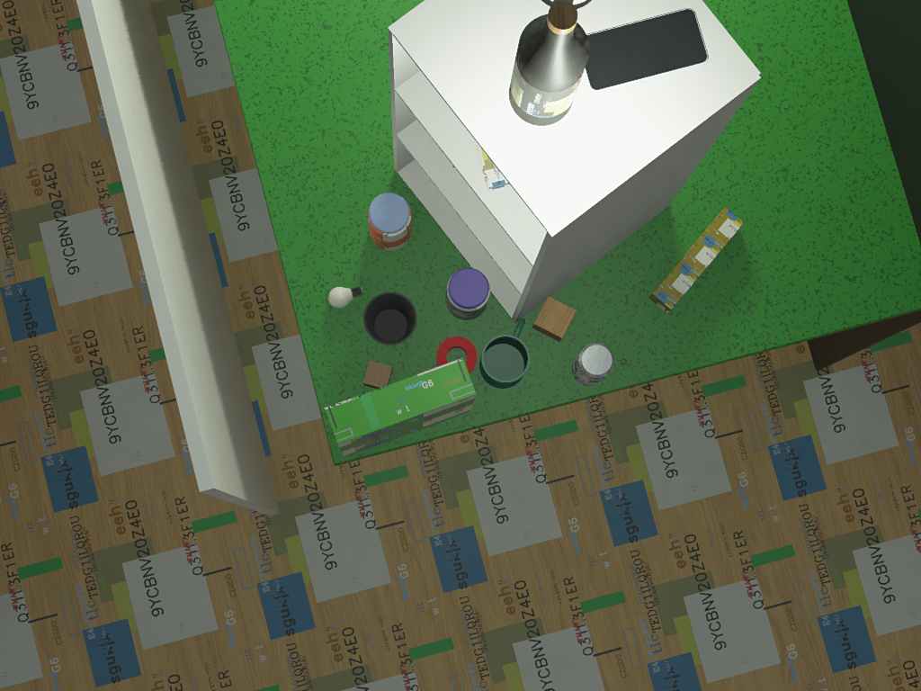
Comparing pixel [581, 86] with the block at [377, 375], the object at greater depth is the block at [377, 375].
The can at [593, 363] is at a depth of 266cm.
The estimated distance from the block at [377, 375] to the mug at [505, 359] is 20cm.
